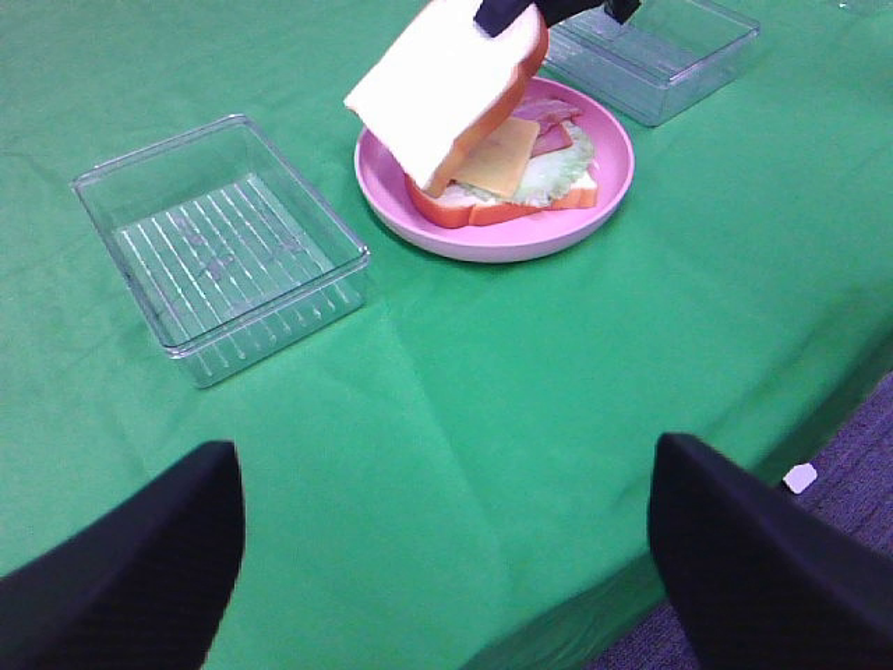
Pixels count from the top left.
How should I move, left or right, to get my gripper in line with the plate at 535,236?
right
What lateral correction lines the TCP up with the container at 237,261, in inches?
5.6in left
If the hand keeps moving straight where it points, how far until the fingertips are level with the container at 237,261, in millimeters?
around 373mm
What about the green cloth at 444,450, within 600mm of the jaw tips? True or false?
true
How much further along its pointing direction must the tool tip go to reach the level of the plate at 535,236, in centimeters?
around 37.7cm
